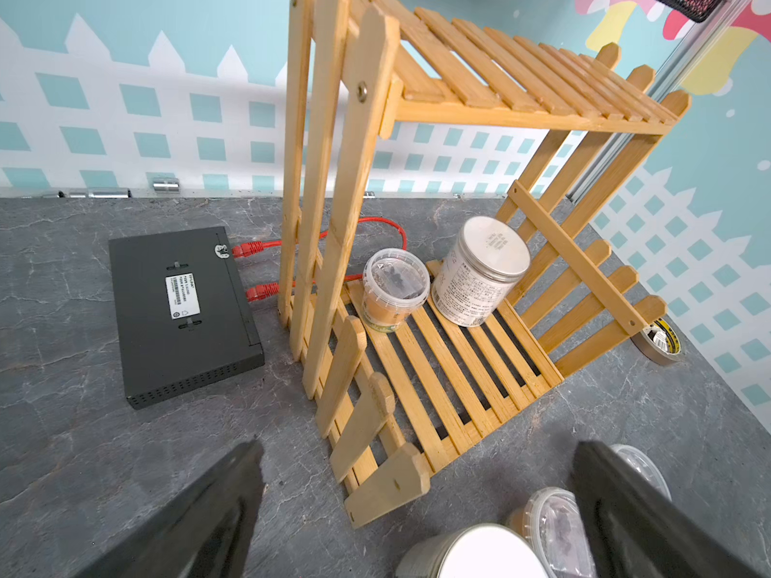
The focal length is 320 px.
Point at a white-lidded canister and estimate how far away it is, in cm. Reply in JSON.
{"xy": [485, 266], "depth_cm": 33.3}
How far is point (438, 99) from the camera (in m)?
0.13
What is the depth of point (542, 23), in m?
0.47
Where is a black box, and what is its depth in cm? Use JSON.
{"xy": [186, 326], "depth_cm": 28.7}
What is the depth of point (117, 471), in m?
0.24
